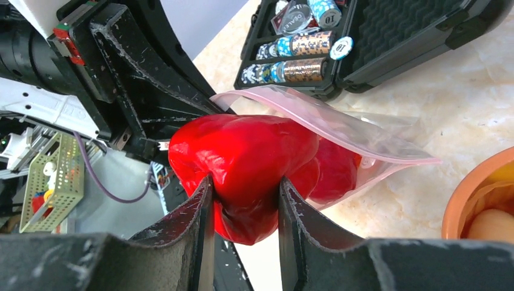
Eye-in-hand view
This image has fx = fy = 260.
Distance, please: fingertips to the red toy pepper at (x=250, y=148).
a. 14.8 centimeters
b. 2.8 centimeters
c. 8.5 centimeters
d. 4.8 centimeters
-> b
